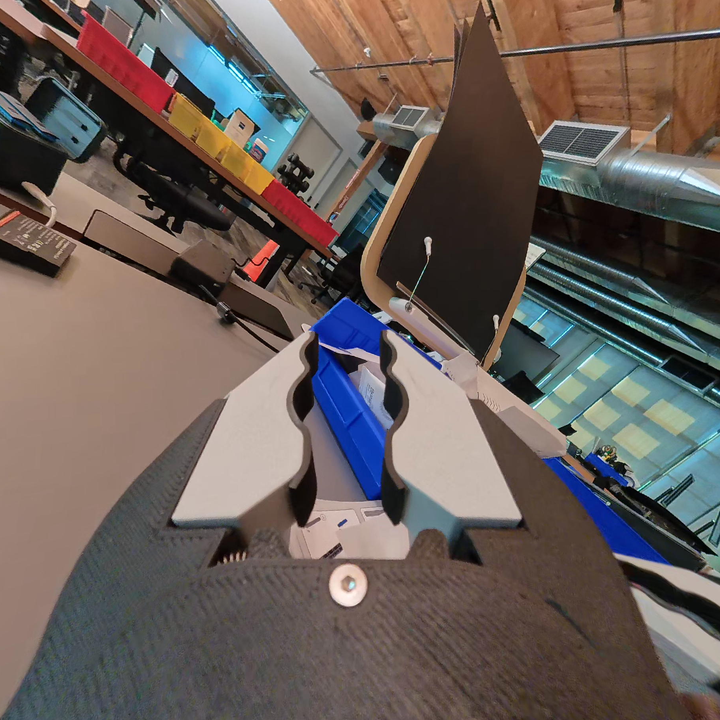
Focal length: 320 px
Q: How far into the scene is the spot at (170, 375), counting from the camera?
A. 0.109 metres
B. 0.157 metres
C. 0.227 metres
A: C
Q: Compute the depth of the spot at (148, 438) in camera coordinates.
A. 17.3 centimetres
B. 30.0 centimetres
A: A
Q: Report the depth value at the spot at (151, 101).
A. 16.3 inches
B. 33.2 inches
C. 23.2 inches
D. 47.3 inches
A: D
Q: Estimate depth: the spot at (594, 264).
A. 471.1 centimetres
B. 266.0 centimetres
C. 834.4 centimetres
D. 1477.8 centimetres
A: A
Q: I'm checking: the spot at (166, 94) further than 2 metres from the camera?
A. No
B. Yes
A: A
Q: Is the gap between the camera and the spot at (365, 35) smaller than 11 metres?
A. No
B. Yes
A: B
